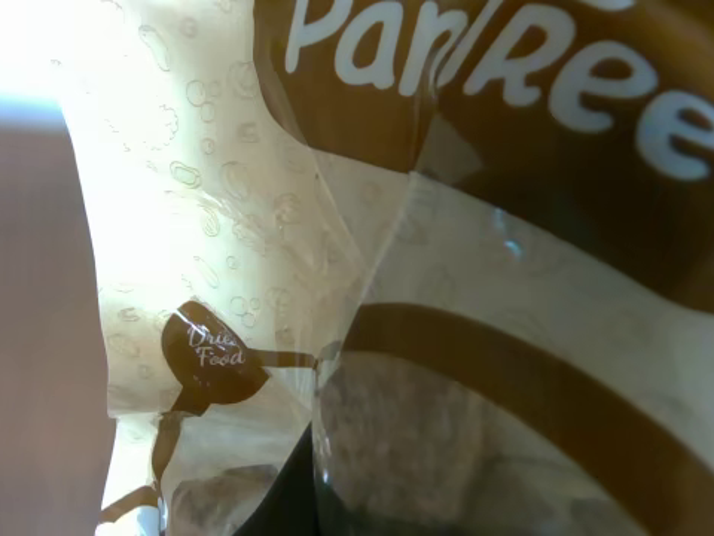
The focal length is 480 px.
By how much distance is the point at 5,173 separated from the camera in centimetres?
51.7

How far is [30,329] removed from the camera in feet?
1.50

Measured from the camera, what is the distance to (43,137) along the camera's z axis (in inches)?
21.03

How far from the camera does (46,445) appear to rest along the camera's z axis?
1.380ft

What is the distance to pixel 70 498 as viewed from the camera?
40.7 cm

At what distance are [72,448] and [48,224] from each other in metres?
0.23

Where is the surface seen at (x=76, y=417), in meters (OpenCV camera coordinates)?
(-0.251, 0.134, 0.431)

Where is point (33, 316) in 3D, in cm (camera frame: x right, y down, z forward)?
(-31.0, 4.6, 46.2)

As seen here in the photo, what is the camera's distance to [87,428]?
0.43 metres

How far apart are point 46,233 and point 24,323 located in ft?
0.32

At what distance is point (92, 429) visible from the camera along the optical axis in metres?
0.43

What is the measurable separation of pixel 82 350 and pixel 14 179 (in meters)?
0.21

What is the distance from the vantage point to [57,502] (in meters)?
0.41

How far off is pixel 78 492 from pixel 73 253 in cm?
22.5

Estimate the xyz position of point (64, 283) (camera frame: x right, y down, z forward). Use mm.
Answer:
(-288, 15, 477)

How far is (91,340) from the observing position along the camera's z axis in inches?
18.07
